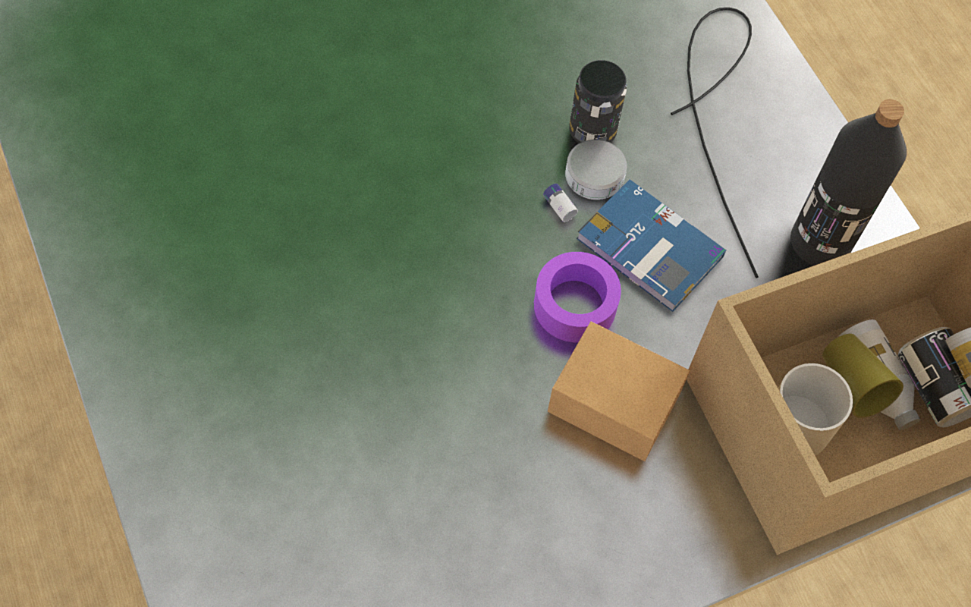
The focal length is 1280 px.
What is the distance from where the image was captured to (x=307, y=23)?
6.386 ft

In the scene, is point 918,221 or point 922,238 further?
point 918,221

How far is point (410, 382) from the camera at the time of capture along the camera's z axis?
1.68m

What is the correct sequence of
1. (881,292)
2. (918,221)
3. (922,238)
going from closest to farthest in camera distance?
(922,238), (881,292), (918,221)

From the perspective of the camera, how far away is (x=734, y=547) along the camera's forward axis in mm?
1593

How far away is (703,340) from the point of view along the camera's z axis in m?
1.59

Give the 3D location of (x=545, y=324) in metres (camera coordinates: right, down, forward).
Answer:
(0.080, 0.028, 1.711)

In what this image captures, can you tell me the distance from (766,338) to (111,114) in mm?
983

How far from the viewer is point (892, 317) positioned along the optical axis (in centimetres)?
174.7

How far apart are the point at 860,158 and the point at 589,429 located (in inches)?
18.81

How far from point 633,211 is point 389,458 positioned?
49.2 centimetres

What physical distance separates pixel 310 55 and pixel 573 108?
0.41m

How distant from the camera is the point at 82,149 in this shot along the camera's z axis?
5.994 feet

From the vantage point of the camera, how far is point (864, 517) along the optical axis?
160.2cm

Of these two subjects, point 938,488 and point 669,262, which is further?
point 669,262

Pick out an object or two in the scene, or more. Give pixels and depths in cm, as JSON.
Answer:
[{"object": "battery", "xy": [560, 202], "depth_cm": 178.6}, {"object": "bottle", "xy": [850, 185], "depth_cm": 160.7}]

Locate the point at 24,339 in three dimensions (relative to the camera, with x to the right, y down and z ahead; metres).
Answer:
(-0.973, 0.076, 2.696)

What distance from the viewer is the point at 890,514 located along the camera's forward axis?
5.314 ft
